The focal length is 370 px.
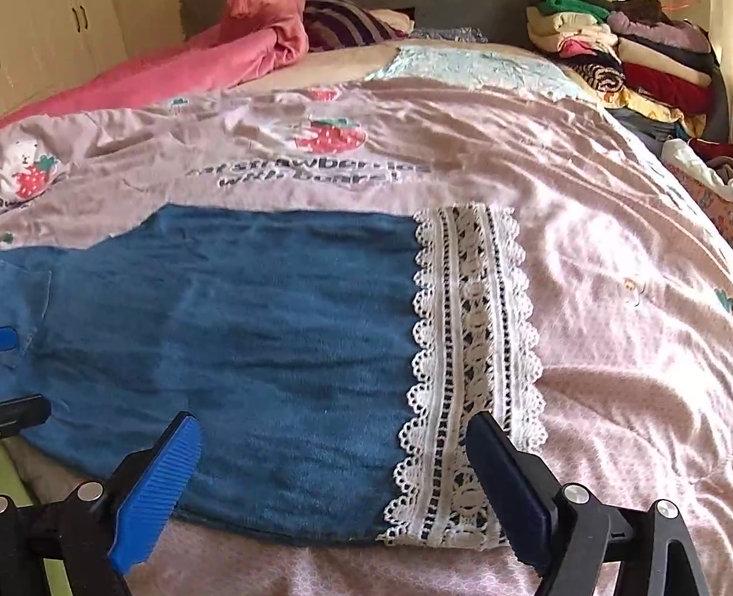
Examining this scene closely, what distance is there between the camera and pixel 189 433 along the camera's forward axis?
0.097 m

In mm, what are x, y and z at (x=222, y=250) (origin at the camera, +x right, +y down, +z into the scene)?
(-103, -35, 248)

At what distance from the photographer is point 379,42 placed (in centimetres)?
128.8

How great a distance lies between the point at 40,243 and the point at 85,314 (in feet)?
0.853

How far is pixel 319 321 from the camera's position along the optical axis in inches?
7.92

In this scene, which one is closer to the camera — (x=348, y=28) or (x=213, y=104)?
(x=213, y=104)

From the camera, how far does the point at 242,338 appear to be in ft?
0.639

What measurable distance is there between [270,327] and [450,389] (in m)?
0.103

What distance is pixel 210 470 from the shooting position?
0.147m

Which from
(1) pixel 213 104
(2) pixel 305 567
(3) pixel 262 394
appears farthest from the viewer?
(1) pixel 213 104

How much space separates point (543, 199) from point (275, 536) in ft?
1.010

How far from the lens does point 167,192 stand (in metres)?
0.353

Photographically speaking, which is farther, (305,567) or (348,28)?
(348,28)

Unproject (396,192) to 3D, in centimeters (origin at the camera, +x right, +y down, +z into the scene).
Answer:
(2.8, -9.5, 32.1)

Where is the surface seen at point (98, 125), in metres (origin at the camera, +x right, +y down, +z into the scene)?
(-0.506, -0.351, 0.513)

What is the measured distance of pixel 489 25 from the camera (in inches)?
56.88

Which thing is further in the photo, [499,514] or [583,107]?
[583,107]

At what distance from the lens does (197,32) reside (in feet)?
5.628

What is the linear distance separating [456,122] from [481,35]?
1.596 metres

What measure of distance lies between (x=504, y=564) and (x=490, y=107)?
0.581 meters

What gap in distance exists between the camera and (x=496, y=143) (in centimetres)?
36.9

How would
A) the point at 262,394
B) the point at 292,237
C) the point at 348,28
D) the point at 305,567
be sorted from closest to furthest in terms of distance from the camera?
the point at 305,567
the point at 262,394
the point at 292,237
the point at 348,28

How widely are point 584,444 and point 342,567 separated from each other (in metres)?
0.128
